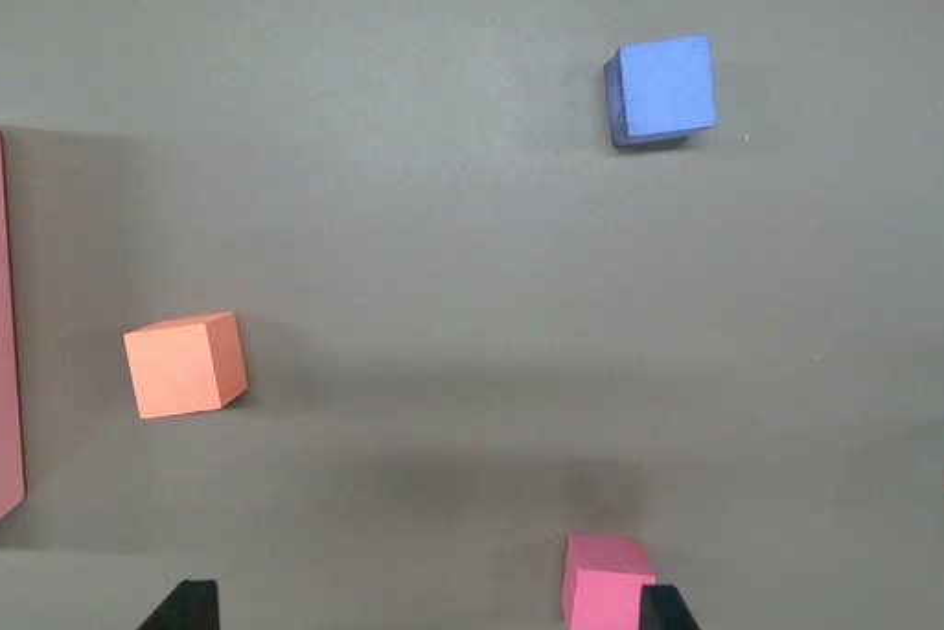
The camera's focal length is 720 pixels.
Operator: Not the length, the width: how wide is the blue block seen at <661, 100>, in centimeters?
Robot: 6.8 cm
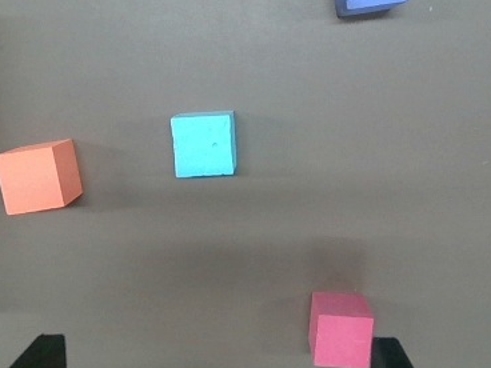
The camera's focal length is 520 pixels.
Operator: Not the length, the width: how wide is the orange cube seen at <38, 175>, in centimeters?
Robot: 7.9 cm
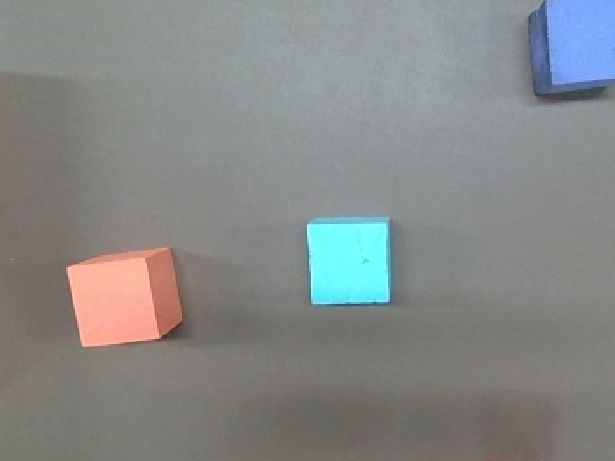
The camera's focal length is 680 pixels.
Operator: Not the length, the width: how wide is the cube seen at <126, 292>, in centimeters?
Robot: 7.8 cm
